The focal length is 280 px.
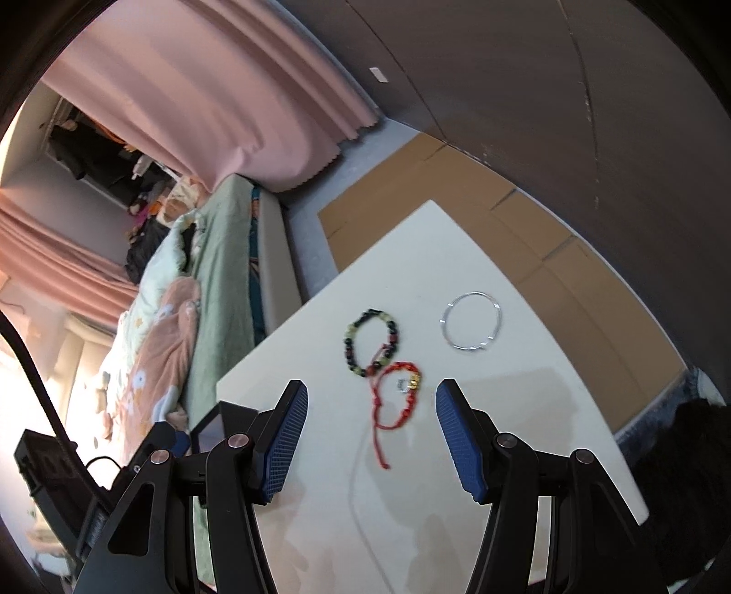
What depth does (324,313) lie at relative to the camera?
33.1 cm

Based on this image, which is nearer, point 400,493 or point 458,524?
point 458,524

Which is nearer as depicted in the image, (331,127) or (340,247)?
(340,247)

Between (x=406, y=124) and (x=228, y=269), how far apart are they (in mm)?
1180

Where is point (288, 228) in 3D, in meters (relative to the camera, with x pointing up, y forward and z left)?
(0.486, 1.480, 0.457)

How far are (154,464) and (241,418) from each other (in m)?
0.275

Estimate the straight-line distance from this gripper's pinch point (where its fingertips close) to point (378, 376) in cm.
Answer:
12.7

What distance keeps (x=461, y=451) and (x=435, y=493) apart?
13.7 centimetres

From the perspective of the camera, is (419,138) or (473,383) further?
(419,138)

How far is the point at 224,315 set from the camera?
583 millimetres

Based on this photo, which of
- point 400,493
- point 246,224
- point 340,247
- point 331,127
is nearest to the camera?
point 400,493

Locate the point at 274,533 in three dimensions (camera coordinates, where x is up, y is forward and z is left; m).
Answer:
(-0.255, 0.241, 0.111)

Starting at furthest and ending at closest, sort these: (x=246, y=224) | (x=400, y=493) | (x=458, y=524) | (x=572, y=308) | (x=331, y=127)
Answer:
(x=331, y=127)
(x=246, y=224)
(x=572, y=308)
(x=400, y=493)
(x=458, y=524)

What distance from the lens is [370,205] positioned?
112.3 cm

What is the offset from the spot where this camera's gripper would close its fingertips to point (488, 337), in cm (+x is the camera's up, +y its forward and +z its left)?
(1.9, 7.7, -9.1)

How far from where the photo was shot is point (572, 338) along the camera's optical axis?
512 millimetres

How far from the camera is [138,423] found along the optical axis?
1.501ft

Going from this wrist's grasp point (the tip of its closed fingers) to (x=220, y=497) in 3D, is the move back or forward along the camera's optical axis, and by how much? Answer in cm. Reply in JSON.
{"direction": "back", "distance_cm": 7.8}

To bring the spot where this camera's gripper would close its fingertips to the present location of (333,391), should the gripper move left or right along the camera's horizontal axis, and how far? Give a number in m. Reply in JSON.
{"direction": "left", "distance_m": 0.038}

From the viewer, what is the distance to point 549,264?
602 millimetres

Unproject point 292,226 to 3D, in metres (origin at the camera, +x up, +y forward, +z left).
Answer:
(0.484, 1.454, 0.426)

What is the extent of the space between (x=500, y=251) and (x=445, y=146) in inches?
24.44

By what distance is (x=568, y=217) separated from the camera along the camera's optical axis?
1.884ft

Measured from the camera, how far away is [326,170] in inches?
60.11

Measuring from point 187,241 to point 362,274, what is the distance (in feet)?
2.919

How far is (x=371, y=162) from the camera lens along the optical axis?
1.276 meters

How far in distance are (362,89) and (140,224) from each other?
2071 mm
